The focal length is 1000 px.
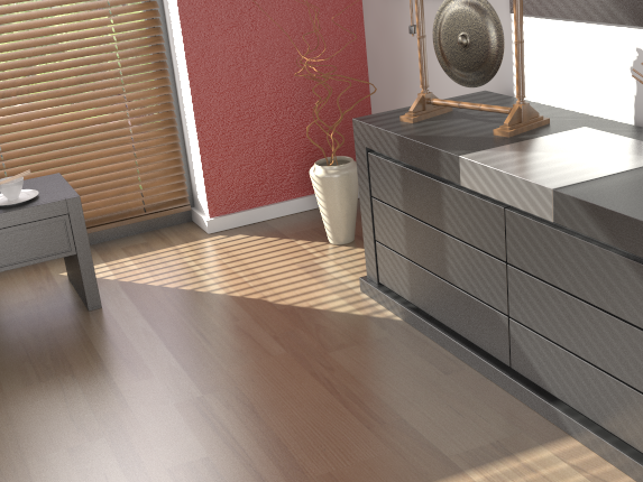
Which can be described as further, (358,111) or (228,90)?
(358,111)

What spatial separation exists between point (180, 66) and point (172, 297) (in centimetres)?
106

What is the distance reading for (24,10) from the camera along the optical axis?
3.84 meters

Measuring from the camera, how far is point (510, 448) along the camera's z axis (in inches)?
95.2

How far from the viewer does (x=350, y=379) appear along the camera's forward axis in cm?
284

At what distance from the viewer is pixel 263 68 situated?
413 centimetres

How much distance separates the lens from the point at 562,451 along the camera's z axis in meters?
2.39

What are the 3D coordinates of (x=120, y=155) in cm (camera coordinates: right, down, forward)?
(-85, -36, 417)

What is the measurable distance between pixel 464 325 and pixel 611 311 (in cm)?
68

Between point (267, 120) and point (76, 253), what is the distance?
112 centimetres

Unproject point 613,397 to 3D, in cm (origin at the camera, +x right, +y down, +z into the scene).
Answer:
(66, 36, 229)

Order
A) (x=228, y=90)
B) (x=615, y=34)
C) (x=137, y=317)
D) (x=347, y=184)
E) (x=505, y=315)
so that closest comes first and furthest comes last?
(x=505, y=315) < (x=615, y=34) < (x=137, y=317) < (x=347, y=184) < (x=228, y=90)

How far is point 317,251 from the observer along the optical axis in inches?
152

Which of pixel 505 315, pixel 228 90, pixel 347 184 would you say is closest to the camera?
pixel 505 315

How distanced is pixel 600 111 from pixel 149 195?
6.60ft

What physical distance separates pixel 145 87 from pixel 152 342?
134 centimetres

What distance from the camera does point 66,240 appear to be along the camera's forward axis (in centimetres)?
343

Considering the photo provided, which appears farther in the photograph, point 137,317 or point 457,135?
point 137,317

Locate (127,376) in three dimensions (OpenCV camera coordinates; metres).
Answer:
(-0.59, 0.41, 3.00)

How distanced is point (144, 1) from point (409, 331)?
74.0 inches

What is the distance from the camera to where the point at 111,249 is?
415 centimetres

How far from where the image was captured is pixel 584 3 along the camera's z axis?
2925mm

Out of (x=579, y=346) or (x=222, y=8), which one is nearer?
(x=579, y=346)
